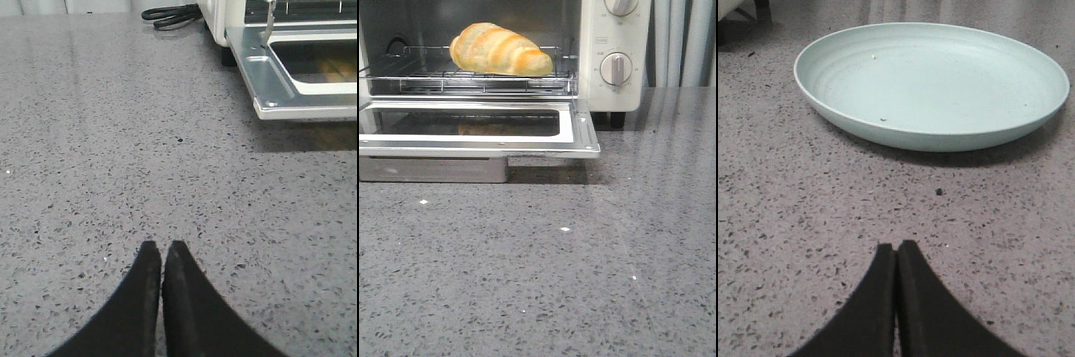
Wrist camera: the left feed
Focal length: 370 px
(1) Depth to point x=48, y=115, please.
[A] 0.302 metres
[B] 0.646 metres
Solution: [A] 0.302 metres
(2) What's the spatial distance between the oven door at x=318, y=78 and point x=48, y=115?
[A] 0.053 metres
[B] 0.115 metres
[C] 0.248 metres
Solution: [C] 0.248 metres
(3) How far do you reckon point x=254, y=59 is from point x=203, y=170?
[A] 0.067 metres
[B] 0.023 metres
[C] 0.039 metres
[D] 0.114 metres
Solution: [D] 0.114 metres
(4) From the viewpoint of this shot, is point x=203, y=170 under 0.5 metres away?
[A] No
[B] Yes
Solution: [B] Yes
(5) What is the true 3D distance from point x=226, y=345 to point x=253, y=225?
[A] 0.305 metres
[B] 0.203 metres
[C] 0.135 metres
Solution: [C] 0.135 metres
